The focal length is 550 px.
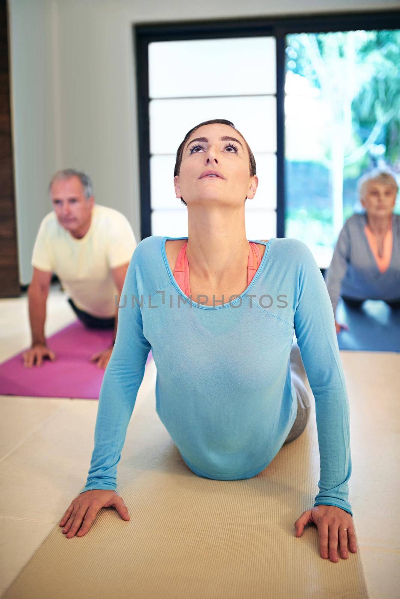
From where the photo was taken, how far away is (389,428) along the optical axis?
6.02ft

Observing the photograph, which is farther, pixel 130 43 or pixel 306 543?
pixel 130 43

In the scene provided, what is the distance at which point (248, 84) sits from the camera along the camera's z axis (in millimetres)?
4766

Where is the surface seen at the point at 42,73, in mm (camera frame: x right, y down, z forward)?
(-1300, -1869, 4566)

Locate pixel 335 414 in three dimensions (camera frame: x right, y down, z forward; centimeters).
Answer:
(30, 25, 122)

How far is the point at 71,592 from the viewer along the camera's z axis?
1.06 meters

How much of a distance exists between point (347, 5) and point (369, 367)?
132 inches

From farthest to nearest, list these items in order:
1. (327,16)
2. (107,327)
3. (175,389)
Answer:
1. (327,16)
2. (107,327)
3. (175,389)

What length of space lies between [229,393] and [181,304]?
0.23m

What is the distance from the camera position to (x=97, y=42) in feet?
15.4

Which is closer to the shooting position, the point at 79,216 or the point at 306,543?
the point at 306,543

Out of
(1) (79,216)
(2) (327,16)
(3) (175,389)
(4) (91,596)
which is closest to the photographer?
(4) (91,596)

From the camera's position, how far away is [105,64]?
15.5 ft

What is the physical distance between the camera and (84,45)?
4.71 m

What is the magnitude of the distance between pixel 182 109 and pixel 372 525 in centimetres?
427

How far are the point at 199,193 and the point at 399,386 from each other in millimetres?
1458

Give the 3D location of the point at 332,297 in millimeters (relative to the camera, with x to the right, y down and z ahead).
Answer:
(703, -11, 2928)

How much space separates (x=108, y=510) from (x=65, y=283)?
1.67m

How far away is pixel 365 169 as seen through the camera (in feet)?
23.1

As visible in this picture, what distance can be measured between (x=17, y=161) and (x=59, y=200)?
1.94 meters

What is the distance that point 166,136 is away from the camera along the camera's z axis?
196 inches

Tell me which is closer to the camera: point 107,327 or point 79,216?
point 79,216

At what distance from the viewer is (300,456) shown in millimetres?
1611
